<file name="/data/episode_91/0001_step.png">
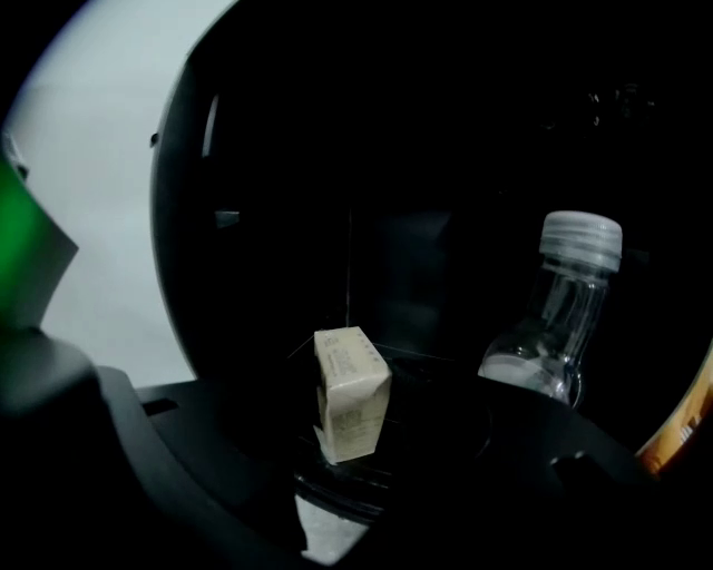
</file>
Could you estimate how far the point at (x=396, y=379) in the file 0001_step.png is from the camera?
0.086 m
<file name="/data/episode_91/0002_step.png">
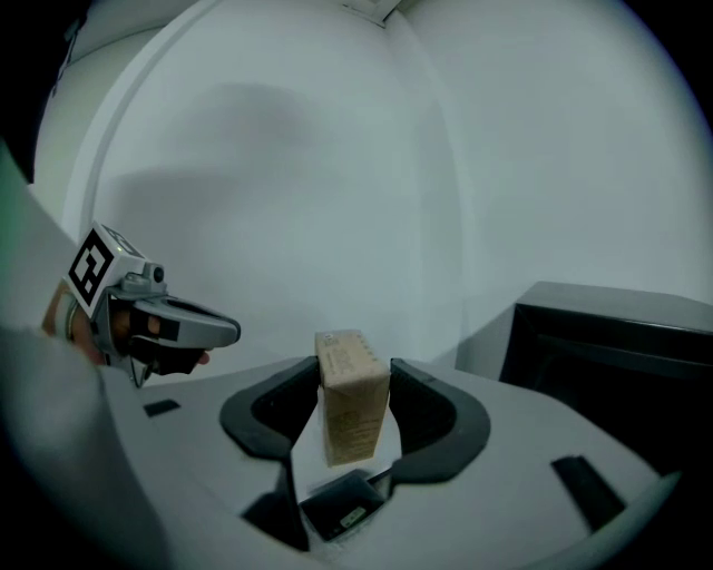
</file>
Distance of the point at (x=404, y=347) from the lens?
0.533 m
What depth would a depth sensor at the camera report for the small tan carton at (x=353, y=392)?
0.099 m
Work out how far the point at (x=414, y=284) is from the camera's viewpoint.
0.529 m
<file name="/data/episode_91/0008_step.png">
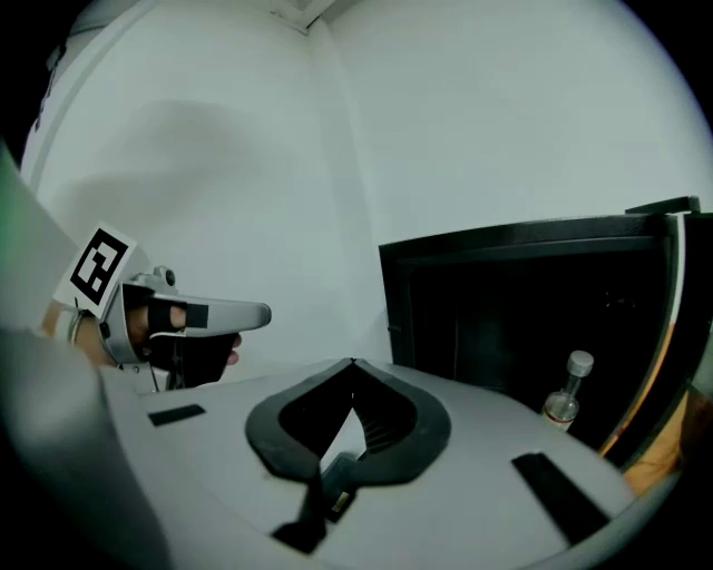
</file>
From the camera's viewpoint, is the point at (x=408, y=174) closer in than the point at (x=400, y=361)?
No
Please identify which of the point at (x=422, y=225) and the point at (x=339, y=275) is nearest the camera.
The point at (x=422, y=225)
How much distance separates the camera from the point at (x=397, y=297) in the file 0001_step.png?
0.342 m
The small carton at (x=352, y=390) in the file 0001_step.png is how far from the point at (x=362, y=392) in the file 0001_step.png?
0.007 m
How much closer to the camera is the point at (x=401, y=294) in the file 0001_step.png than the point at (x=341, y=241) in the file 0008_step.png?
0.277 m
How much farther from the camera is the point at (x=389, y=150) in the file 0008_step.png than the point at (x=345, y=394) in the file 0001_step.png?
0.400 m
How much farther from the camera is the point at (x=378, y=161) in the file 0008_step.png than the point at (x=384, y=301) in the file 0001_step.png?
0.157 m
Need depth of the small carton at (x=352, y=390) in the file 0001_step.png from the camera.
0.081 m
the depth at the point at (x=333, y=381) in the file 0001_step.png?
0.079 m
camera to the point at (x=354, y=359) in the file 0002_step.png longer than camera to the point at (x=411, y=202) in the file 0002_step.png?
No
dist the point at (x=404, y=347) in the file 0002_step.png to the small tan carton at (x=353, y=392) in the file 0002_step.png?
0.491 m
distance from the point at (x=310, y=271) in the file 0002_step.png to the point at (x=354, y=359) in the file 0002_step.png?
0.290 m
